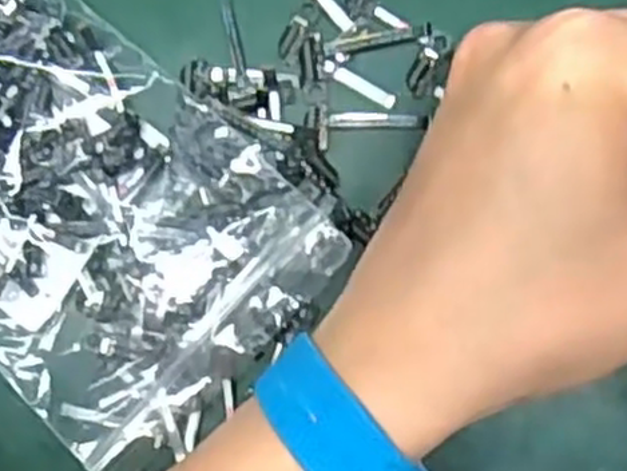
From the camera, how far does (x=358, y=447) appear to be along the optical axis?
202 mm

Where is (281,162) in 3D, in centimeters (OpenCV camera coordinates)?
(-1.0, -2.0, 27.0)

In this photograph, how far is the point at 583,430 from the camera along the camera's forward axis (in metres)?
0.273

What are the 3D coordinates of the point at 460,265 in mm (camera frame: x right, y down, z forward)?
(30, 7, 206)

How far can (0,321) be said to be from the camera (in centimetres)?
26.3

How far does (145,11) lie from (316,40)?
0.050m

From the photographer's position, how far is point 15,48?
10.32 inches

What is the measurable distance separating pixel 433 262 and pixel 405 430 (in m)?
0.037

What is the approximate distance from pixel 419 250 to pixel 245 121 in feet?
0.263

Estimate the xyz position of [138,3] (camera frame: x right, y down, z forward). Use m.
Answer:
(-0.051, -0.066, 0.272)

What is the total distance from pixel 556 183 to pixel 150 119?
11.8 cm

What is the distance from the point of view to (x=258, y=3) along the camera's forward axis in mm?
274

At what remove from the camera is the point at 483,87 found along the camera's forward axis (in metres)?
0.217

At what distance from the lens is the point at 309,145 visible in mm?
272

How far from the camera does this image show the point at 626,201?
0.208 metres

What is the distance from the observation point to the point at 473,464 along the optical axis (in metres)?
0.272
